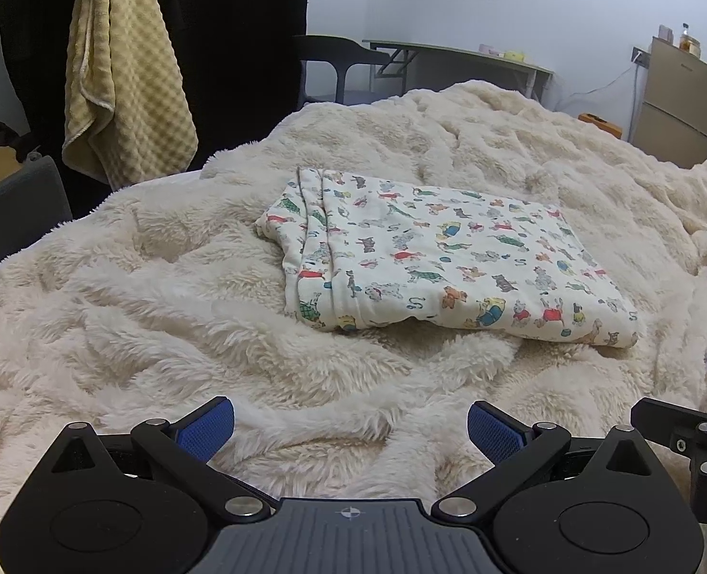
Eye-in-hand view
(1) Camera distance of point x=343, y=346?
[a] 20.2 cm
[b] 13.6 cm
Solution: a
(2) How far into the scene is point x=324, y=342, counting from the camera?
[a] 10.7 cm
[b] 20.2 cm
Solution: b
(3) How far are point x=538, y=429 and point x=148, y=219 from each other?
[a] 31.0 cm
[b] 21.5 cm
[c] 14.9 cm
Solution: a
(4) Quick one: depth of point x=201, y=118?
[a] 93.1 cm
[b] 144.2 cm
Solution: b
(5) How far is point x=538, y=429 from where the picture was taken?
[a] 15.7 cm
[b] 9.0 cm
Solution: b
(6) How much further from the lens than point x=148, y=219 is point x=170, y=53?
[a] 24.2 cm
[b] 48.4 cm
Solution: b
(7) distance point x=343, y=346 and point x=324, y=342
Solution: 1.1 cm
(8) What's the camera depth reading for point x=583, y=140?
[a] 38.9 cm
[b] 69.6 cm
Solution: b
